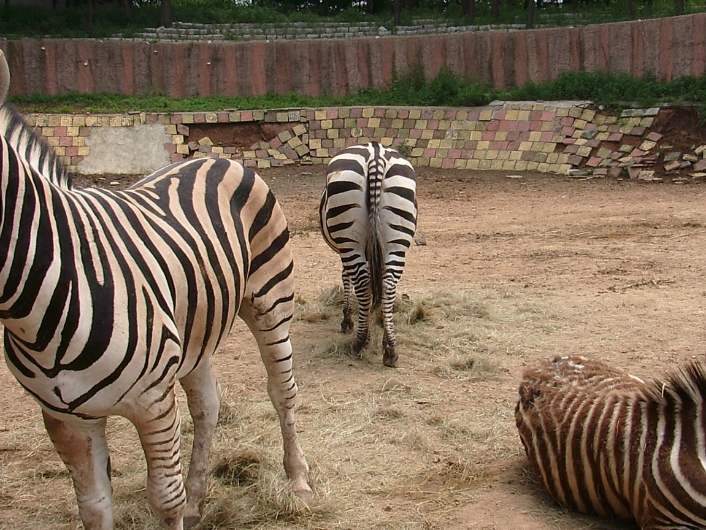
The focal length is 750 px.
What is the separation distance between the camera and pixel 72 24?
26.4 meters

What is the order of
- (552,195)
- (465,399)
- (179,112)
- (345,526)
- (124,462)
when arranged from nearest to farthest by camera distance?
(345,526)
(124,462)
(465,399)
(552,195)
(179,112)

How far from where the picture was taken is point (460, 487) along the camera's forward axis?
388cm

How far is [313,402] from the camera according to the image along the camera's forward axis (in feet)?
17.2

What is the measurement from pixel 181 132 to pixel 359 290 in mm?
11601

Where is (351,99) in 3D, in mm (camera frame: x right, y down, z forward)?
(-38, -4191, 18662)

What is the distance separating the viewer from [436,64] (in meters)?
18.6

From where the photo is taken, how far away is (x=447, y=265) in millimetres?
9077

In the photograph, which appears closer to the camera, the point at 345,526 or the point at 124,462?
the point at 345,526

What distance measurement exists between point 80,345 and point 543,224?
9424mm

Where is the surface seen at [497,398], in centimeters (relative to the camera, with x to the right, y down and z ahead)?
(95, 88, 508)

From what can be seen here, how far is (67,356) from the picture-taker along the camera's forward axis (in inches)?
96.3

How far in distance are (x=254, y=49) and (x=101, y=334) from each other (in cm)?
1775

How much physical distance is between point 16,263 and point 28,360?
13.6 inches

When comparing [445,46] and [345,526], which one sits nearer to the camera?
[345,526]

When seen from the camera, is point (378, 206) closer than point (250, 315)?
No

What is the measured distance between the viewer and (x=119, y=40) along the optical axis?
2101 centimetres

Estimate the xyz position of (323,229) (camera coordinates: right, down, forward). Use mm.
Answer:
(-267, -327, 6682)

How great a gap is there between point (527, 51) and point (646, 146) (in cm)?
437

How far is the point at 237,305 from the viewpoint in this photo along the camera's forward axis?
3431 mm

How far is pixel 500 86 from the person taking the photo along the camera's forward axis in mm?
17970

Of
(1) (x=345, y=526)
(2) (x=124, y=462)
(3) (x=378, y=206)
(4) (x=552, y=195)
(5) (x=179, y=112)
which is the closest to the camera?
(1) (x=345, y=526)

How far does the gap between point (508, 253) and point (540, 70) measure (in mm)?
9370
